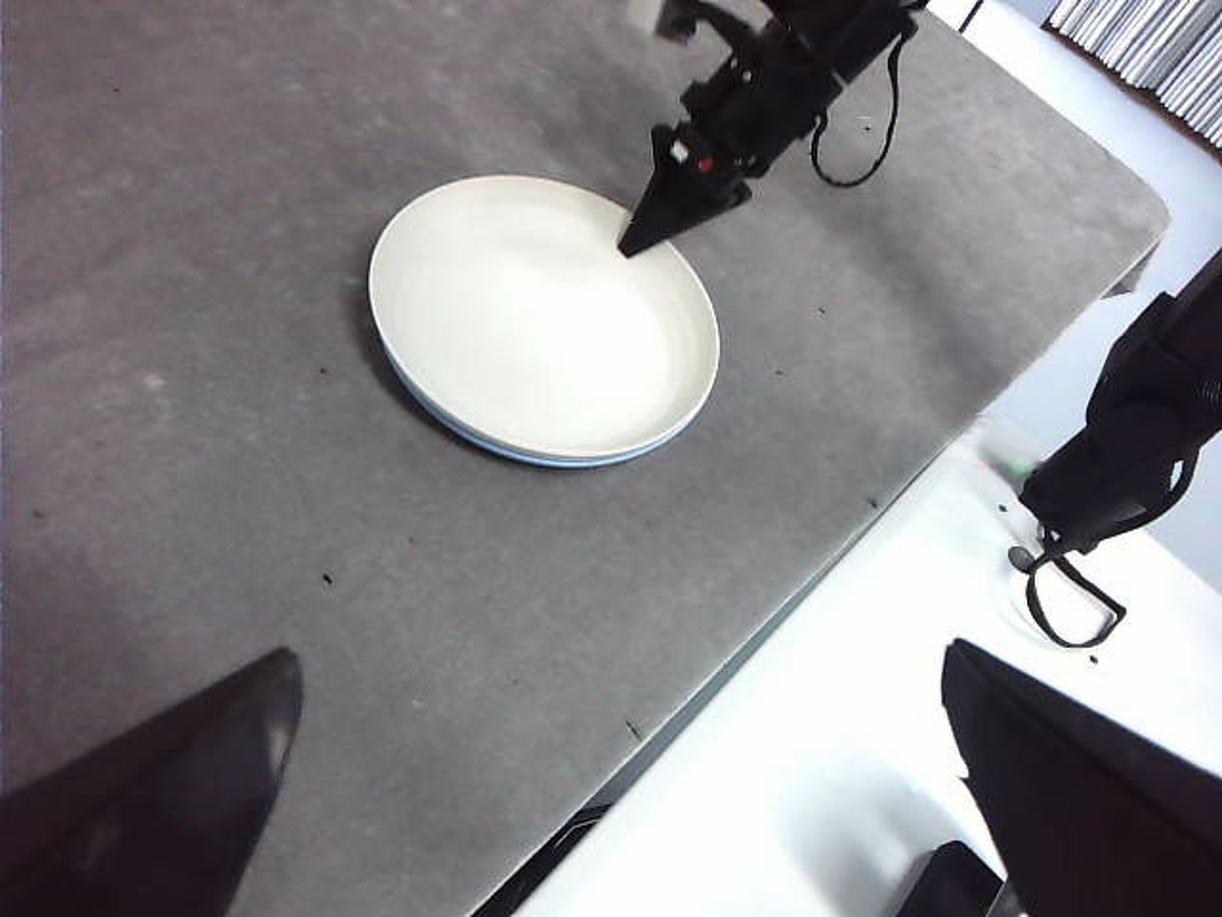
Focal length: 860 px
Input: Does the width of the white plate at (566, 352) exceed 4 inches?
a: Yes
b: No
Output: a
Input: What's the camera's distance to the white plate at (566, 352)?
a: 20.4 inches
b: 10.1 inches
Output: a
